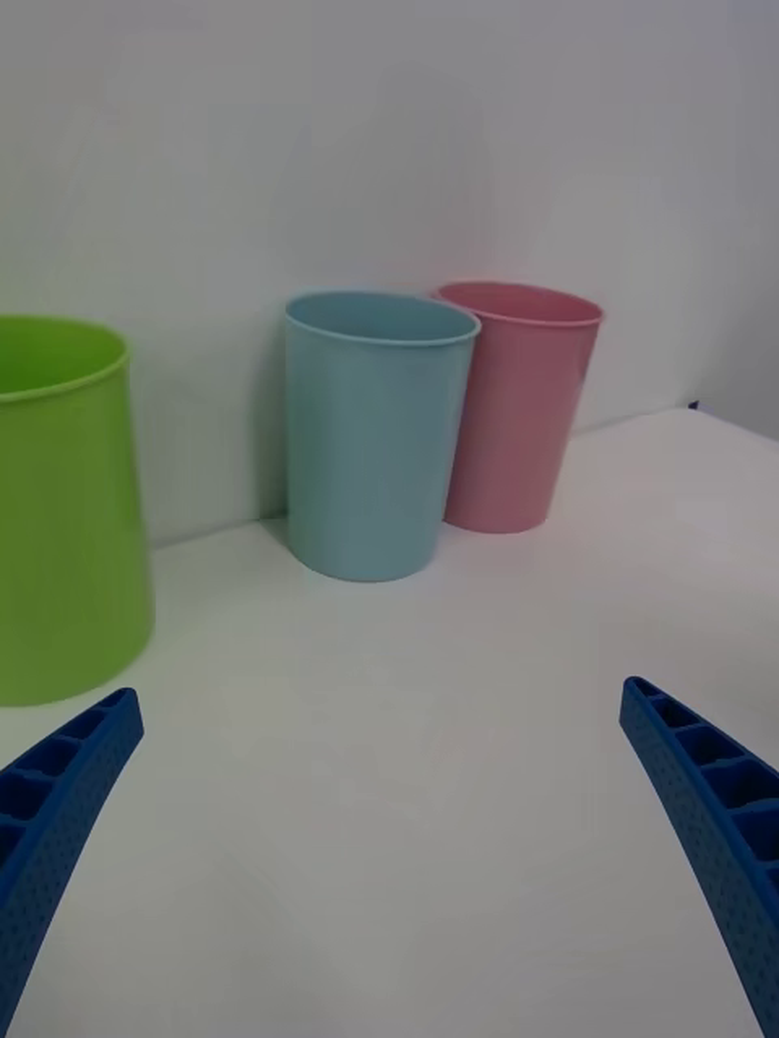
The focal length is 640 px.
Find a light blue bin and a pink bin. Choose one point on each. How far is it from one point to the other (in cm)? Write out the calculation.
Light blue bin: pixel (375, 438), depth ≈ 51.2 cm
Pink bin: pixel (516, 407), depth ≈ 60.1 cm
Difference in the image plane ≈ 13.8 cm
Depth difference = 60.1 - 51.2 = 8.9 cm
Distance = √(difference in the image plane² + depth difference²) = √(13.8² + 8.9²) = 16.4 cm
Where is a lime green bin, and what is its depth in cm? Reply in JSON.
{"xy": [59, 505], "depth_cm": 37.8}
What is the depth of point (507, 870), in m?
0.36
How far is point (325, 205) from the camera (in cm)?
54.2
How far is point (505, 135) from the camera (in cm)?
60.8
